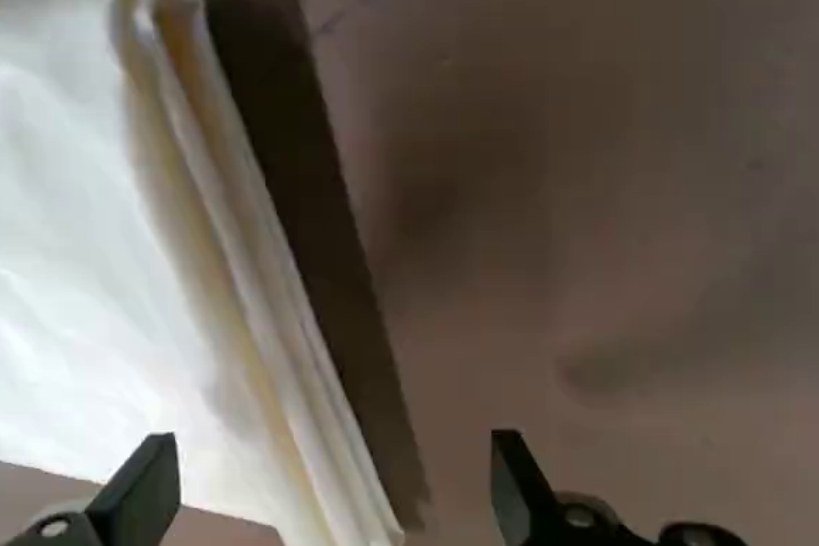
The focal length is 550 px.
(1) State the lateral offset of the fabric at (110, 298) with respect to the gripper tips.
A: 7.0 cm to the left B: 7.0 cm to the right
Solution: A
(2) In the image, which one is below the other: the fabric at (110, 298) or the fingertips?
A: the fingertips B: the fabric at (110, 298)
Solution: A
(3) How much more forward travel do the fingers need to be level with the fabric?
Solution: 1.3 cm
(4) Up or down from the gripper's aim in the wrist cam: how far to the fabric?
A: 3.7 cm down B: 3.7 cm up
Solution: B
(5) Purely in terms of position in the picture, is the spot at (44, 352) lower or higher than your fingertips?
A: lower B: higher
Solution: B
